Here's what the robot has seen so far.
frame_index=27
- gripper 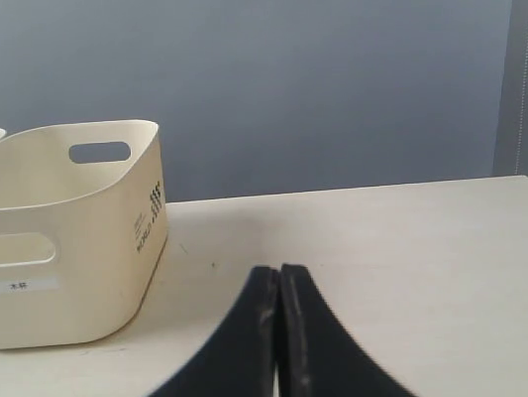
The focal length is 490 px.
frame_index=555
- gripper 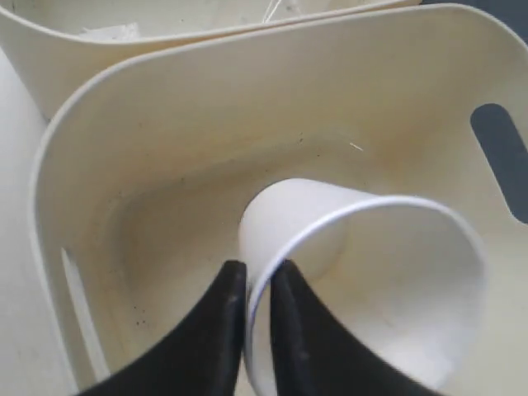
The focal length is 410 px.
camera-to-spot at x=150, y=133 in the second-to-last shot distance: 22.9 inches
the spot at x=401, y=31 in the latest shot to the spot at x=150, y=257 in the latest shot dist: 7.6 inches
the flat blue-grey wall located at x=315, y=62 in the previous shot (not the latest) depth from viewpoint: 36.2 inches
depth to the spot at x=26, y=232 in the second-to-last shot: 15.4 inches
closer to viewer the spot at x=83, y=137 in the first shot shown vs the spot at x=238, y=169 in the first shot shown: the spot at x=83, y=137 in the first shot shown
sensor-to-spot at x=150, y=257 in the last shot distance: 10.2 inches
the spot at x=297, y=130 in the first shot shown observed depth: 38.4 inches
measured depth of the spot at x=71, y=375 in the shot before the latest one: 16.6 inches
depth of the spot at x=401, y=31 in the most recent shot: 7.8 inches
